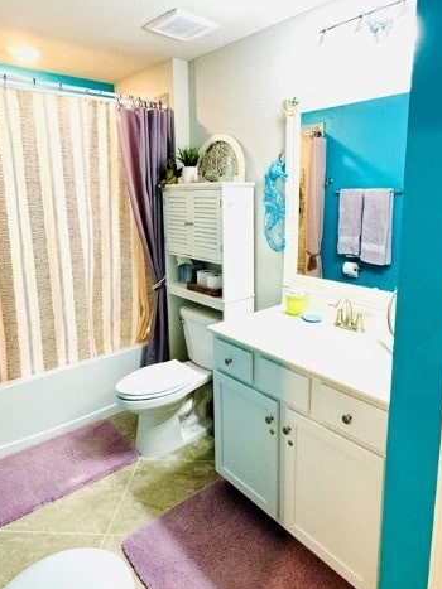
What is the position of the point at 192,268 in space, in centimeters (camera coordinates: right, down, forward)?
(-20, -21, 272)

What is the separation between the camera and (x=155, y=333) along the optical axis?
109 inches

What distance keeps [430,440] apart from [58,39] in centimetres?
265

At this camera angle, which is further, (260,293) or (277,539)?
(260,293)

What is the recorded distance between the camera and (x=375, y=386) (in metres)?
1.26

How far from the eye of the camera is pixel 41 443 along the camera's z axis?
2.48 m

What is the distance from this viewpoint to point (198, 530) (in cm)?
181

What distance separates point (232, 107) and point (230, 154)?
0.28m

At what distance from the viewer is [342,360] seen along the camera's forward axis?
4.80 ft

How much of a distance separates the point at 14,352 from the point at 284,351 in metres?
1.64

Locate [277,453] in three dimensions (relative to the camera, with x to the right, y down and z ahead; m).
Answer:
(0.23, 0.63, 1.62)

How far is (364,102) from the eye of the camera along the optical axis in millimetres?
1596

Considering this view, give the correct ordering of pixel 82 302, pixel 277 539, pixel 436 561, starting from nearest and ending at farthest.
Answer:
pixel 436 561 < pixel 277 539 < pixel 82 302

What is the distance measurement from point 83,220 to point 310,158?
1.43 m

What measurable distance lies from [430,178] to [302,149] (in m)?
1.09

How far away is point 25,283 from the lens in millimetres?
2284

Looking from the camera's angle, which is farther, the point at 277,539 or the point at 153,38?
the point at 153,38

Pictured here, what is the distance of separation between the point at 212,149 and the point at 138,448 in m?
1.85

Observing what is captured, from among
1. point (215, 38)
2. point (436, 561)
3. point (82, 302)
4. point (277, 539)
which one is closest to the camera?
point (436, 561)

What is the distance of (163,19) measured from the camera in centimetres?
183

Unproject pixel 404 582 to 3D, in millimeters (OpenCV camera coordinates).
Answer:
(525, 806, 1160)

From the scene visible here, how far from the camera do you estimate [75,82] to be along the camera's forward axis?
2964 mm
